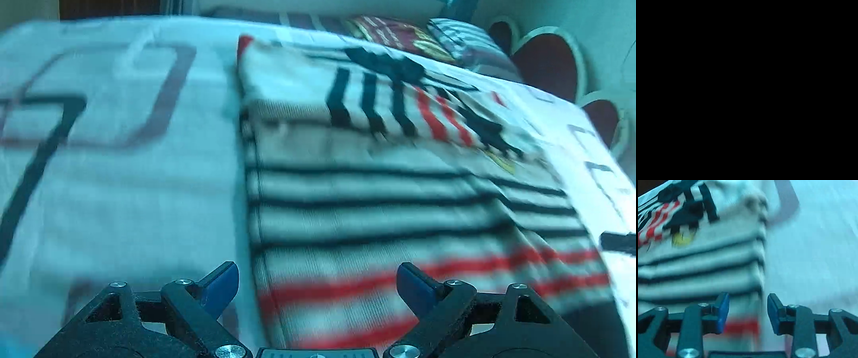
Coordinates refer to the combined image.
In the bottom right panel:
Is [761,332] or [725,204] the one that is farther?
[725,204]

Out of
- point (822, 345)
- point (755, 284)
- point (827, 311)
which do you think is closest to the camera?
point (822, 345)

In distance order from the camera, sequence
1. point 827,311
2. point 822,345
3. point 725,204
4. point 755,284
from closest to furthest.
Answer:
point 822,345 → point 827,311 → point 755,284 → point 725,204

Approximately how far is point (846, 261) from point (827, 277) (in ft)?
0.092

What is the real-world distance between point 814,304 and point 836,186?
180 mm

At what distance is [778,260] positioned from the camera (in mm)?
221

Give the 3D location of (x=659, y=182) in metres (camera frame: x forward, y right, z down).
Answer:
(1.960, -1.040, -0.982)

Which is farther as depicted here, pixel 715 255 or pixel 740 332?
pixel 715 255

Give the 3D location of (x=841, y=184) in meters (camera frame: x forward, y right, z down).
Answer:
(0.244, 0.136, -0.120)

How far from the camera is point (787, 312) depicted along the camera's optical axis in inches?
4.08

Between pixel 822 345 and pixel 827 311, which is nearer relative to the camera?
pixel 822 345

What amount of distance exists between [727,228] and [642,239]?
17.5 centimetres

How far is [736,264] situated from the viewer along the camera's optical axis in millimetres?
234

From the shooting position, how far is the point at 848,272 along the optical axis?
0.589 feet

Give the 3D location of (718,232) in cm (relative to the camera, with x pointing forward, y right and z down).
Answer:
(28.2, -4.3, -5.3)

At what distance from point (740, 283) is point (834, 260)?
0.342 feet

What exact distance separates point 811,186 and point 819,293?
6.77 inches

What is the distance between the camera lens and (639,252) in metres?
0.334

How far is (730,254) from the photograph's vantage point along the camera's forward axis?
0.814ft

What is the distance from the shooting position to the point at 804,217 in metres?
0.244

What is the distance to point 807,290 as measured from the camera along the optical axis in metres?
0.188

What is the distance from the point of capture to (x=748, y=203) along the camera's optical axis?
279 mm

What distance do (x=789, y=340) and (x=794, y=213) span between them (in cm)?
16.4
